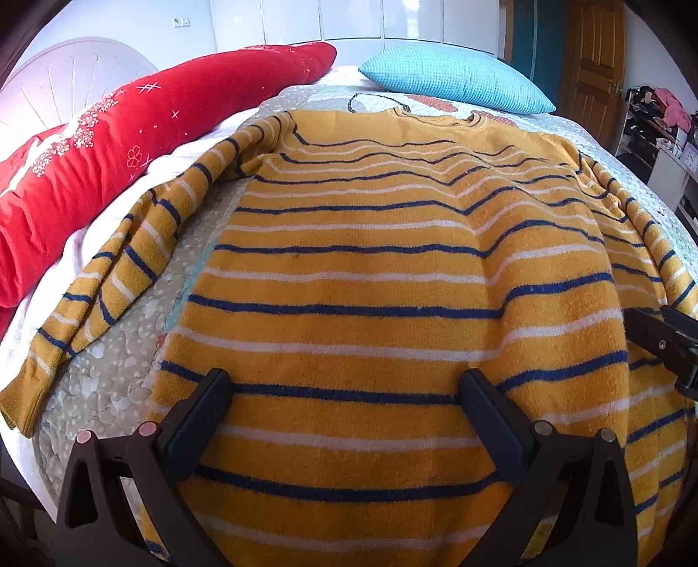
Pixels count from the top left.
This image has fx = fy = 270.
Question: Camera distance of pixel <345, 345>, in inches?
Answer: 4.4 inches

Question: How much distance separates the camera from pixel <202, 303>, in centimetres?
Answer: 13.0 centimetres

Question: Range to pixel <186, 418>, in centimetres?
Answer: 6.9 centimetres

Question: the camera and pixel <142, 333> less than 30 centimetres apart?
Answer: yes

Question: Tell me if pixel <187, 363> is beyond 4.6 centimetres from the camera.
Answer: yes

